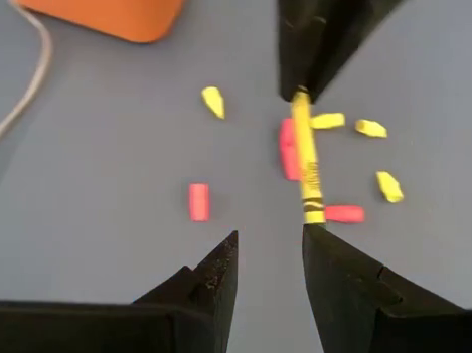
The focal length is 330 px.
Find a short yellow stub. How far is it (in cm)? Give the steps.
Position in the image: (212, 97)
Opposite edges: (208, 86), (221, 118)
Apparent span = √((221 − 208)² + (118 − 86)²) = 35 px
Actual span ≈ 2.8 cm
Distance from the camera = focal length × actual span ÷ apparent span = 330 × 2.8 ÷ 35 = 26.4 cm
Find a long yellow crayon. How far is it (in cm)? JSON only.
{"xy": [308, 162], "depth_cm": 15.5}
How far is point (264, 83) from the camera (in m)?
0.270
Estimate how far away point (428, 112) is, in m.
0.281
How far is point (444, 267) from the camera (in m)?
0.235
